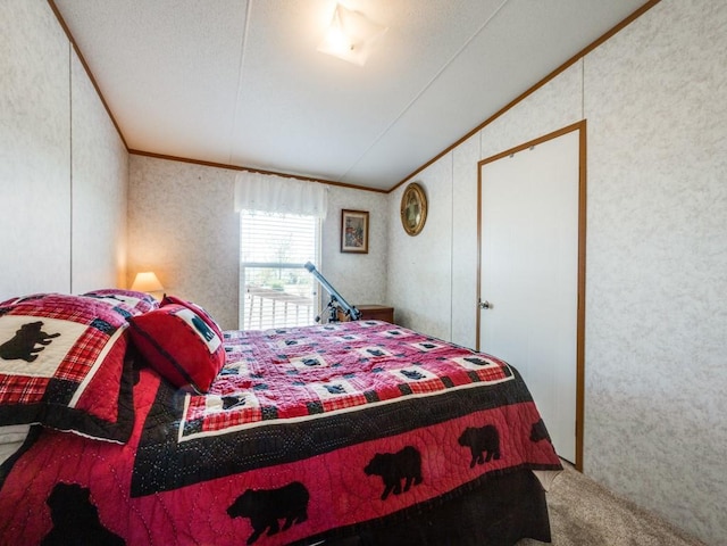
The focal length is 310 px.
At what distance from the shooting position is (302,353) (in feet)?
5.76

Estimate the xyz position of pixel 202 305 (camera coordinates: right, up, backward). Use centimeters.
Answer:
(-169, -34, -322)

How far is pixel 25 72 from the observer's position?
48.6 inches

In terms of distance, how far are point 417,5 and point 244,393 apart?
203 centimetres

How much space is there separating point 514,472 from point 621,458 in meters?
0.94

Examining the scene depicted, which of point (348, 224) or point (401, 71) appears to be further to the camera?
point (348, 224)

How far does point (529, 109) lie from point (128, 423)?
288 cm

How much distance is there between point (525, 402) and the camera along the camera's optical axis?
139 cm

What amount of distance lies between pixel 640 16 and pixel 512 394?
2107 mm

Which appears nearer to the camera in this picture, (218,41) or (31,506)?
(31,506)

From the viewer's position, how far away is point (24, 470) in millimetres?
707

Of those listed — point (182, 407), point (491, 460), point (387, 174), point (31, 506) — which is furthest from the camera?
point (387, 174)

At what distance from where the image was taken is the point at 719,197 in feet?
4.53

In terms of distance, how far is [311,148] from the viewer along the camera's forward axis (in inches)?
119

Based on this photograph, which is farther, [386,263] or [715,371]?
[386,263]

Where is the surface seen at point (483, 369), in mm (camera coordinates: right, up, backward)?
(557, -446, -1426)

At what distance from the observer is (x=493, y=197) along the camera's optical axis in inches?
101

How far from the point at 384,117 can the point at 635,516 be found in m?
2.99

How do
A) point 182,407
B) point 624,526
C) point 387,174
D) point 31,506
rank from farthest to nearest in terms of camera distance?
point 387,174 → point 624,526 → point 182,407 → point 31,506

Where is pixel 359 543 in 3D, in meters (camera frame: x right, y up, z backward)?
(-0.01, -0.85, -0.97)

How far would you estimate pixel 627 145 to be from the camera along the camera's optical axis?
5.66 feet

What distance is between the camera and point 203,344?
1265 mm

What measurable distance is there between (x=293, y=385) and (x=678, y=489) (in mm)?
1922
